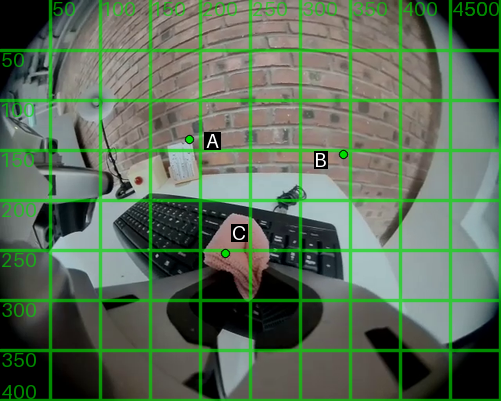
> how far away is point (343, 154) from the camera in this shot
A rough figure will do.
I'd say 31 cm.
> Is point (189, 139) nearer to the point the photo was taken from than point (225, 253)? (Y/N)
N.
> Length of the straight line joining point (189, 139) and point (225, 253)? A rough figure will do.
Around 44 cm, point to point.
